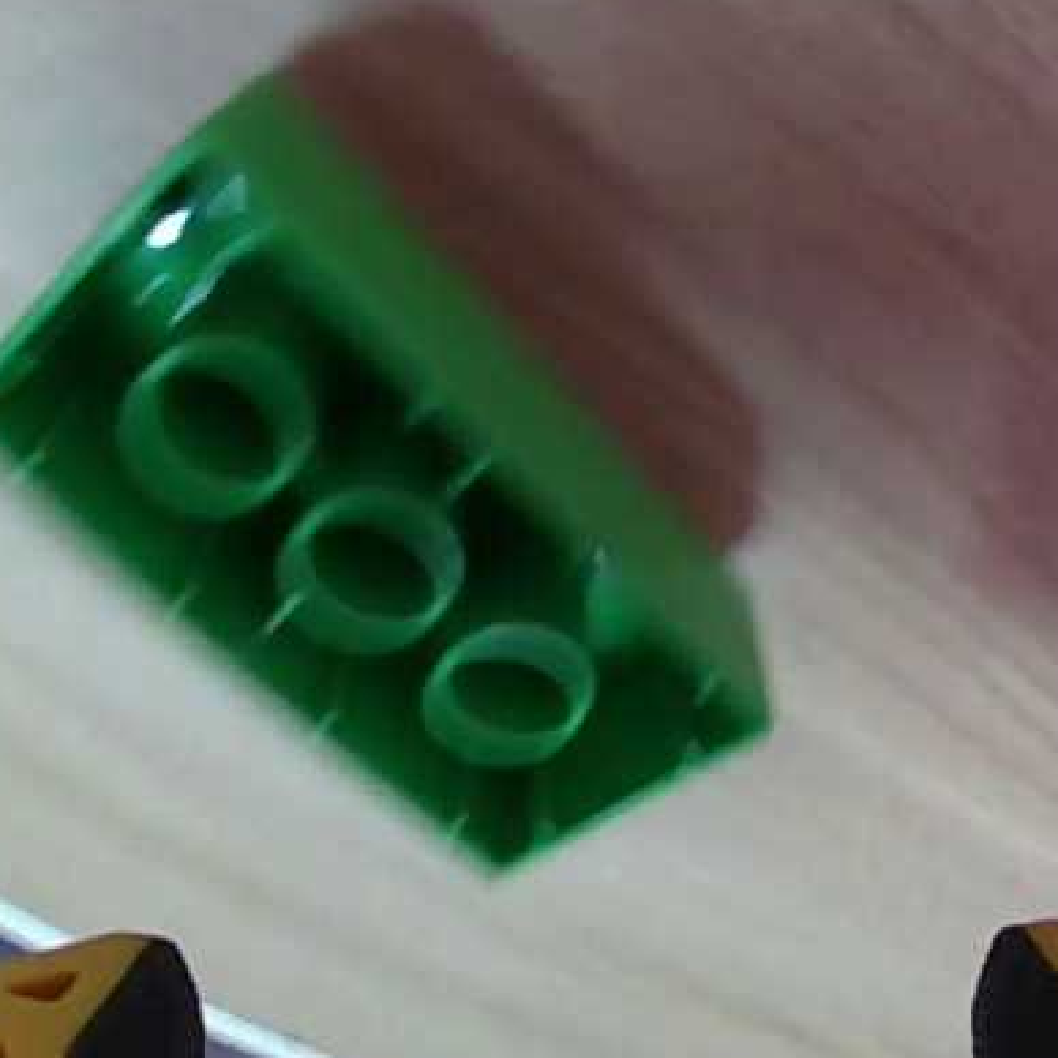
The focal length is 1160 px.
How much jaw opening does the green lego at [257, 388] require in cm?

Best guess: 3.4 cm.

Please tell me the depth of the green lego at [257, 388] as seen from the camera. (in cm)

7.7 cm from the camera.

